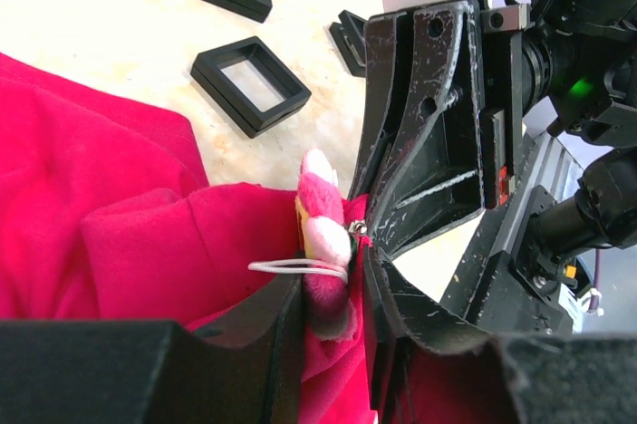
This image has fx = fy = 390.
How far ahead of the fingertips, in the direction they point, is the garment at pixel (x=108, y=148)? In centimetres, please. 6.8 centimetres.
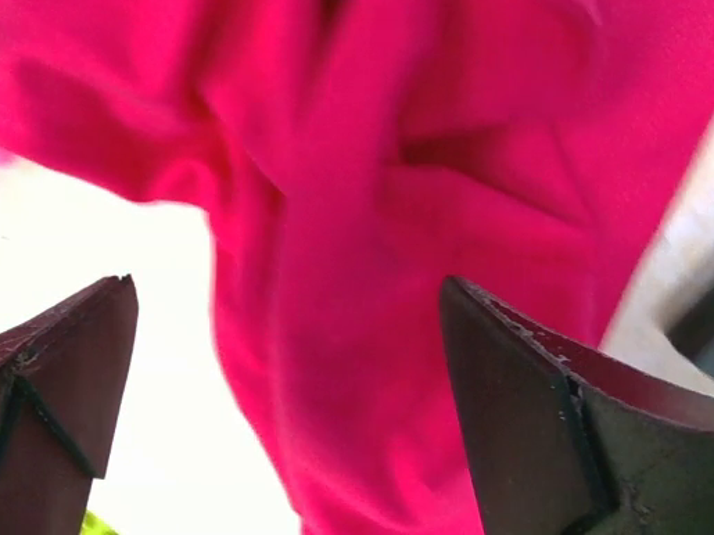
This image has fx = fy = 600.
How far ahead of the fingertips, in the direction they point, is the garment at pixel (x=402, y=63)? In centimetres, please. 3.0 centimetres.
